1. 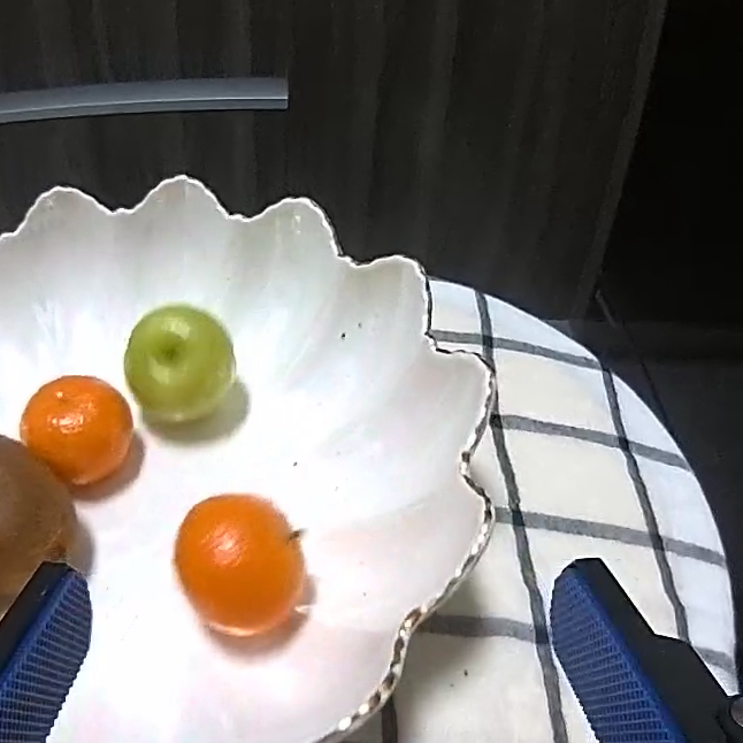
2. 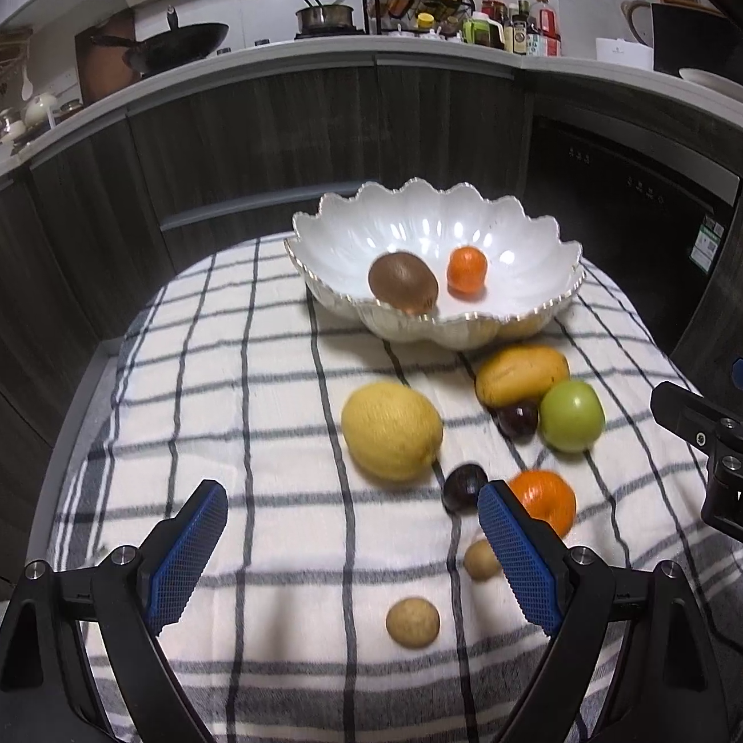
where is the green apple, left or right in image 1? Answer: Left.
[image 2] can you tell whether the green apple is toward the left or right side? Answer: Right.
